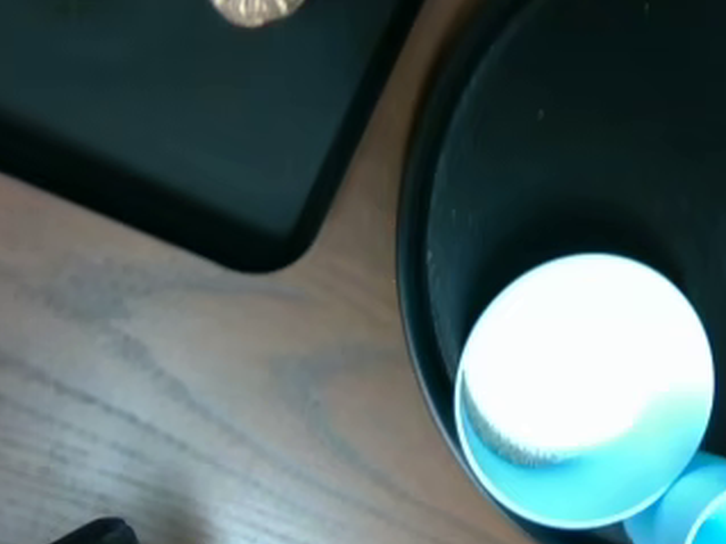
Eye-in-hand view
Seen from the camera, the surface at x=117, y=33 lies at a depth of 33.1 cm.
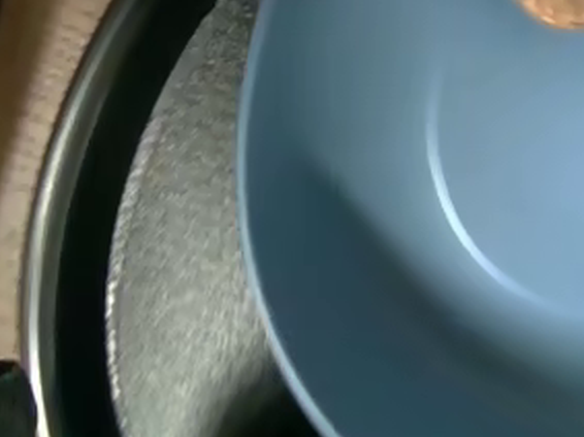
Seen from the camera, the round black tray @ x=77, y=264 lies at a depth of 17.2 cm.
